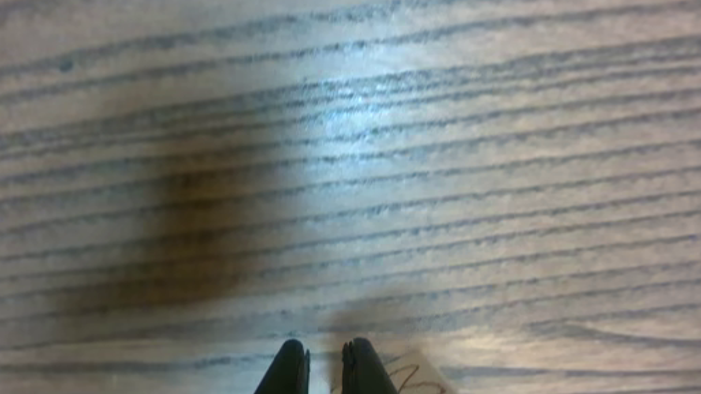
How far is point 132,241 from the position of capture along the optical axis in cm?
11.0

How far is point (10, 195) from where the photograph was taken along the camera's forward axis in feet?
0.34

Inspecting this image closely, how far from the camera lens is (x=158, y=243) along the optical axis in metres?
0.11

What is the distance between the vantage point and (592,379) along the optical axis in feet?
0.47

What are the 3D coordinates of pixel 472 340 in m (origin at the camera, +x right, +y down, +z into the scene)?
(0.036, 0.042, 0.132)

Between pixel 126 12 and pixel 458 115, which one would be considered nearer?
pixel 126 12

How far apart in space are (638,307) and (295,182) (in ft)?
0.38

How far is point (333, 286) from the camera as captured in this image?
0.400ft

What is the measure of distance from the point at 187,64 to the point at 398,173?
0.06 metres

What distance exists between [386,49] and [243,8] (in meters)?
0.04

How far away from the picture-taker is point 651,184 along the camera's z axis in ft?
0.46

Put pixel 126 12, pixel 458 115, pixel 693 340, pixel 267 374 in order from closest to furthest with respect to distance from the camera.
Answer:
1. pixel 267 374
2. pixel 126 12
3. pixel 458 115
4. pixel 693 340

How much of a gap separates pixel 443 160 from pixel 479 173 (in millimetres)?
11

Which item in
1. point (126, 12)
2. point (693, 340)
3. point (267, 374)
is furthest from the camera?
point (693, 340)

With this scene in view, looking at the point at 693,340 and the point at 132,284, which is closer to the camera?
the point at 132,284

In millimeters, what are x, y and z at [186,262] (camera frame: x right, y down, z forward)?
(-43, 17, 113)

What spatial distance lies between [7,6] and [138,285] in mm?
74

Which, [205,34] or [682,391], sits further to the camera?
[682,391]

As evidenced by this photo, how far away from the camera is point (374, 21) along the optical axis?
0.12m

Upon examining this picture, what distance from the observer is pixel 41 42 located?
10.2 cm

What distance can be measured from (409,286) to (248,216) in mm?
49

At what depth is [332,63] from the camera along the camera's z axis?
117 millimetres

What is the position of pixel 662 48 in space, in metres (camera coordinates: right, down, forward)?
(0.092, -0.044, 0.137)
